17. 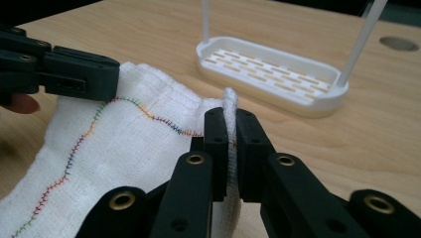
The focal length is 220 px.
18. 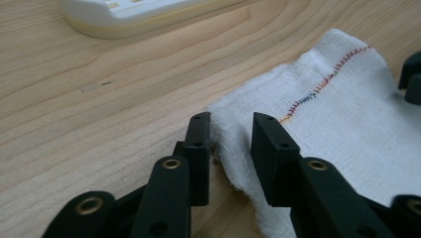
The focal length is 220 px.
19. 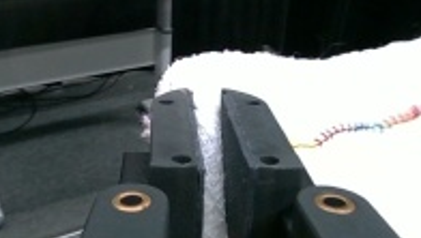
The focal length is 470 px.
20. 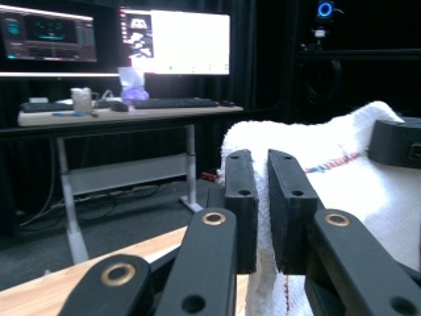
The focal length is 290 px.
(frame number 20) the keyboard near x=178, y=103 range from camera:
151.6 centimetres.
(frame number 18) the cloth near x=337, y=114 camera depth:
12.5 centimetres.
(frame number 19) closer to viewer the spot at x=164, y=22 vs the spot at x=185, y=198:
The spot at x=185, y=198.
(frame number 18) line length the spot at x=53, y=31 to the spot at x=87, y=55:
3.3 centimetres.
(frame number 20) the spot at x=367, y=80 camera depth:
124.4 centimetres.
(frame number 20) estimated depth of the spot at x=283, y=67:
145.8 centimetres.
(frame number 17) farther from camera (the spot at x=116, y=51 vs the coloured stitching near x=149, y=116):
The spot at x=116, y=51.
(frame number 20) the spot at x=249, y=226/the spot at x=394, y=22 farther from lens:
The spot at x=394, y=22.
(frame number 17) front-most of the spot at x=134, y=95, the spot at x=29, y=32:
The spot at x=134, y=95.
